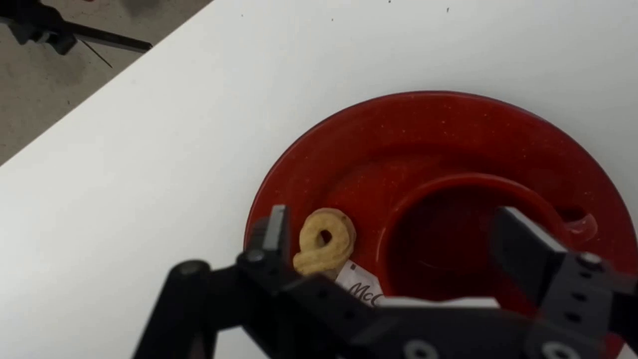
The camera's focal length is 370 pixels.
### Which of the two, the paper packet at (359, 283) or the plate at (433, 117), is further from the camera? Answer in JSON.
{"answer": "paper packet"}

